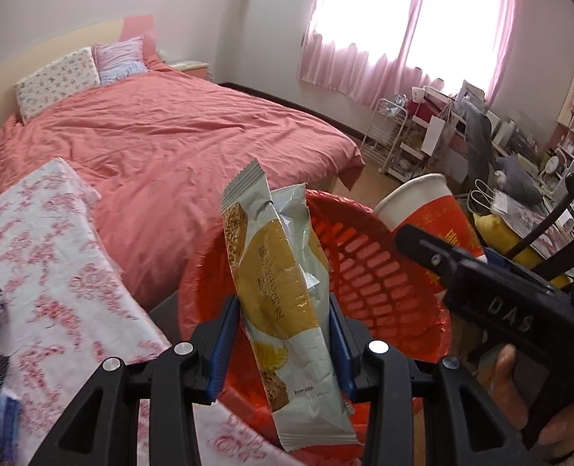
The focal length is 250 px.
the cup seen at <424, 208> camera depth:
143 mm
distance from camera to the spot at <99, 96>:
1096 mm
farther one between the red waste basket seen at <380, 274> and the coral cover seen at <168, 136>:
The coral cover
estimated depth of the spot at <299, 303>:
93 mm
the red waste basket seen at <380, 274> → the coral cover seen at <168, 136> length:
892 mm
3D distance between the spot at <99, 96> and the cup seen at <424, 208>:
1829 mm
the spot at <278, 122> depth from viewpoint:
1032 mm
